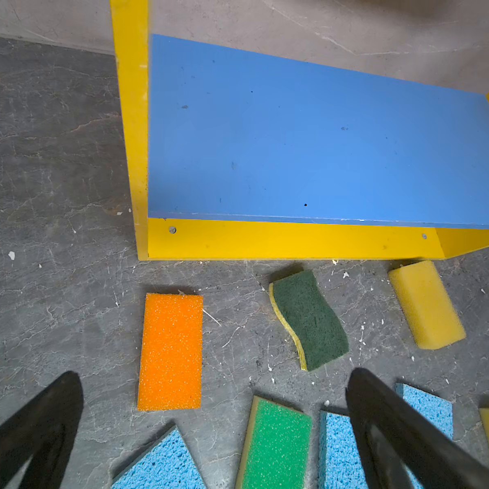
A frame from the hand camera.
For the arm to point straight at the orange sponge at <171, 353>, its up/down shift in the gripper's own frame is 6.5 inches down.
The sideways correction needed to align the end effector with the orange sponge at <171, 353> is 2.0 inches left.
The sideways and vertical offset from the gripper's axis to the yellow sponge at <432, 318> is 12.3 inches right and 7.6 inches down.
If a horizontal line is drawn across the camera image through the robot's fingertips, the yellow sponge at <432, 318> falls above it.
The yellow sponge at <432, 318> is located 17.2 inches from the end effector's fingertips.
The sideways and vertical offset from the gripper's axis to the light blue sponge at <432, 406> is 11.4 inches right and 10.6 inches down.
